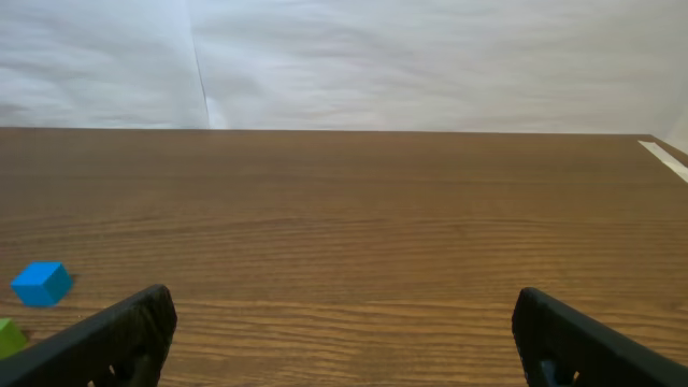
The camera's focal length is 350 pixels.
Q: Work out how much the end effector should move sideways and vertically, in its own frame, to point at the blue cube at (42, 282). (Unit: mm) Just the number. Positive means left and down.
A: 255, 128
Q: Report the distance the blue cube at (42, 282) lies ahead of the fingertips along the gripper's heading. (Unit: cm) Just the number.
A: 14.7
